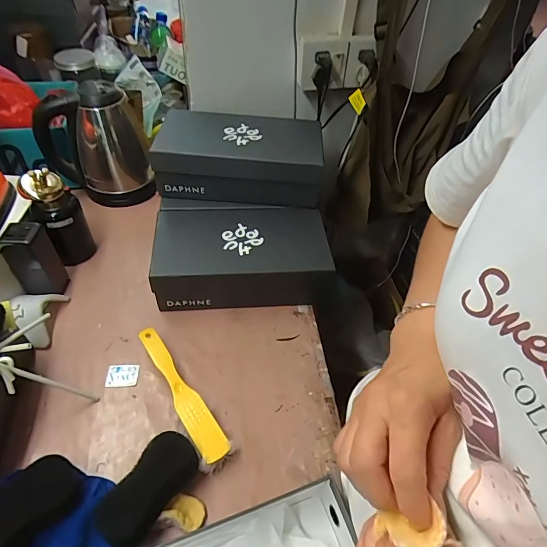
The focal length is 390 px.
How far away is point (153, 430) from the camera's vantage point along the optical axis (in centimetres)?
54.8

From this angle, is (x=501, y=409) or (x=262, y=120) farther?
(x=262, y=120)

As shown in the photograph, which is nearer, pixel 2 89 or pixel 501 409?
pixel 501 409

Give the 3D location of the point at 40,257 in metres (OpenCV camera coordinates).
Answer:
(-0.368, -0.025, 0.622)

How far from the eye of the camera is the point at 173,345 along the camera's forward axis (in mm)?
631

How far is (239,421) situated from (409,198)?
0.621m

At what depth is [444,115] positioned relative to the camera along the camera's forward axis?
816 mm

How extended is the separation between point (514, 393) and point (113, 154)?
0.831 meters

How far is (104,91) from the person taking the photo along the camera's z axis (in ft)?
2.332

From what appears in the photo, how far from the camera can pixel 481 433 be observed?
8.73 inches

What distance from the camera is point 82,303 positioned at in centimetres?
68.0

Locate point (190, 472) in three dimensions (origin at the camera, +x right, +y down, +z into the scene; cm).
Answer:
(-9.9, 23.8, 47.1)

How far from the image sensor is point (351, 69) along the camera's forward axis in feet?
2.513

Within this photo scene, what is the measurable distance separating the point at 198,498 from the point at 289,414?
0.529 feet

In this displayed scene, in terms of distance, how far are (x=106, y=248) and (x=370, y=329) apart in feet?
2.563

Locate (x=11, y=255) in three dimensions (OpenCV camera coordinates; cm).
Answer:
(-40.3, -2.7, 60.4)

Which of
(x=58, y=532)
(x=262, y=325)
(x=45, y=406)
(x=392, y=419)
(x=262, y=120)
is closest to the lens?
(x=392, y=419)

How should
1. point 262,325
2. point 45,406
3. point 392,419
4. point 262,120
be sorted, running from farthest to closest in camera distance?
point 262,120
point 262,325
point 45,406
point 392,419

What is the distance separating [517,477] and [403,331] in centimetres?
14.0

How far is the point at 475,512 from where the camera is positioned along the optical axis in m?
0.232

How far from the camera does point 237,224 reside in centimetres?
69.4

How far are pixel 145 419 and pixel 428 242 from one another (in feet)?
1.453

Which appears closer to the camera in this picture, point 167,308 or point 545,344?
point 545,344
